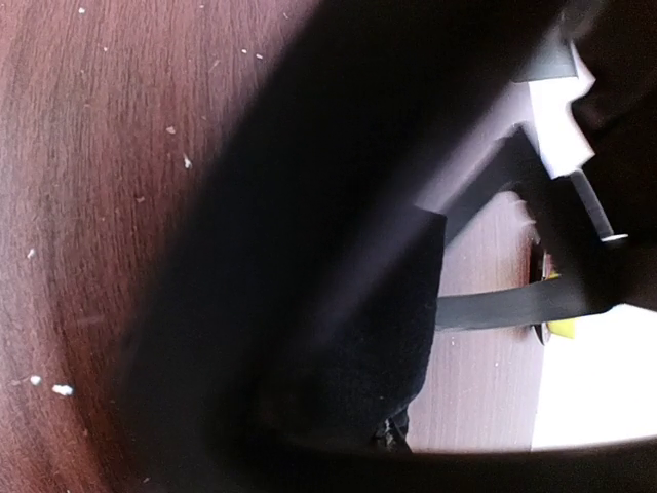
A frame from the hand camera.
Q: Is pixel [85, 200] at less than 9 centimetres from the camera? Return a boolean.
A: True
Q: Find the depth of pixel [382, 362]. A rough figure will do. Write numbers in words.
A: Nine centimetres
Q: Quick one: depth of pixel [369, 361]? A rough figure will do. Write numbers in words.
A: Nine centimetres
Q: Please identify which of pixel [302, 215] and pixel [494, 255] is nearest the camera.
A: Pixel [302, 215]
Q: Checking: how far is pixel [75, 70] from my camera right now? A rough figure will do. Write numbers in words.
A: Six centimetres
